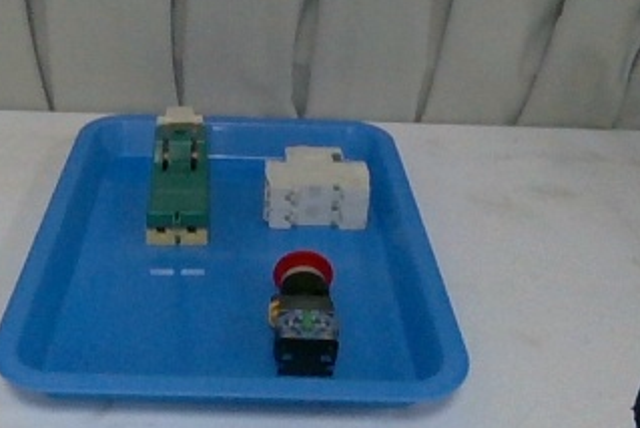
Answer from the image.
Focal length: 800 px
Find the distance between the blue tray at (x=113, y=314) and the white blocky component at (x=317, y=187). Use a full sentence. Answer: Between the blue tray at (x=113, y=314) and the white blocky component at (x=317, y=187), the distance is 17.5 centimeters.
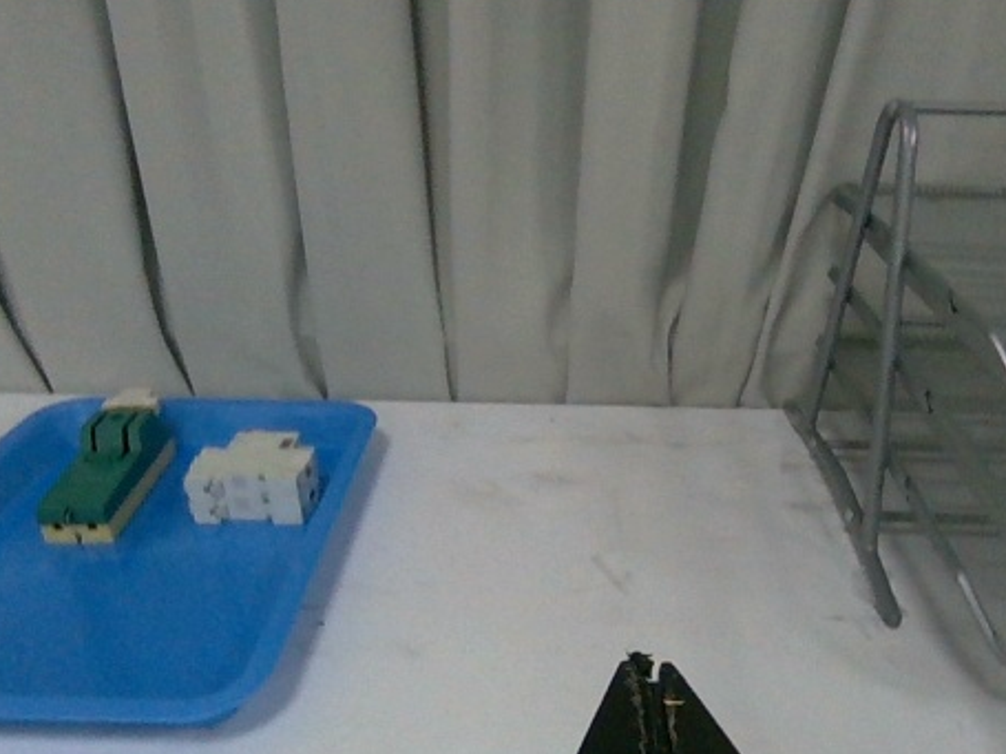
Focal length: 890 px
Find the distance between the rack at (x=989, y=350) and the white blocky component at (x=257, y=478). Use a full sentence. Answer: Between the rack at (x=989, y=350) and the white blocky component at (x=257, y=478), the distance is 42.1 centimeters.
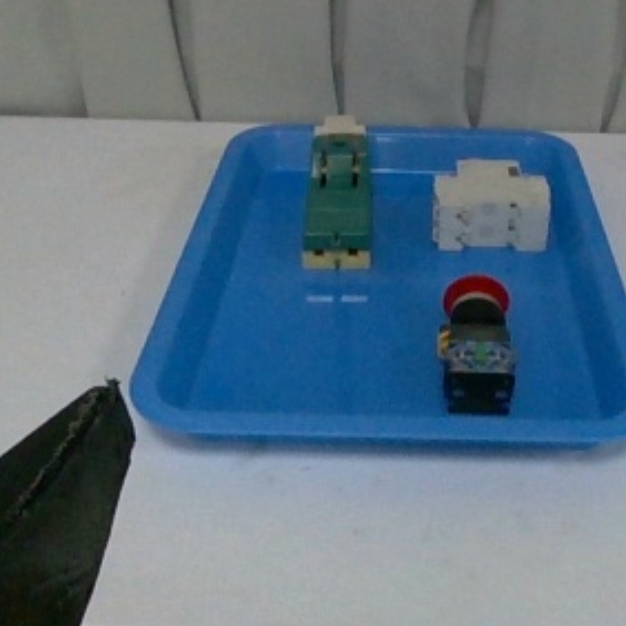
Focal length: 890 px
Find the distance between the blue tray at (x=269, y=349) and the white blocky component at (x=491, y=205). Use a full sentence. Answer: Between the blue tray at (x=269, y=349) and the white blocky component at (x=491, y=205), the distance is 17.4 centimeters.
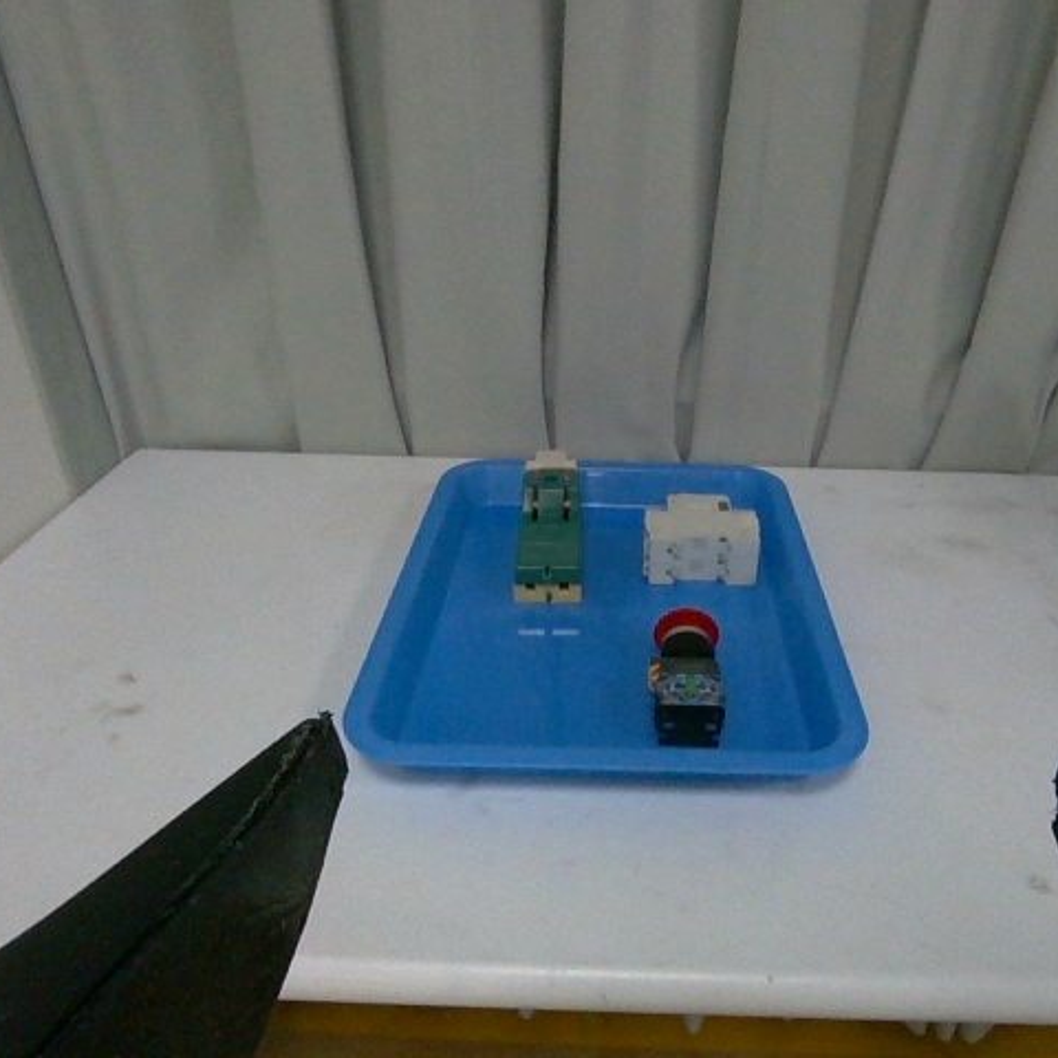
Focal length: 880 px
Find the distance between the white blocky component at (x=702, y=538) and the blue tray at (x=481, y=682). Use a full sentence. Answer: Between the white blocky component at (x=702, y=538) and the blue tray at (x=481, y=682), the distance is 17.4 centimeters.
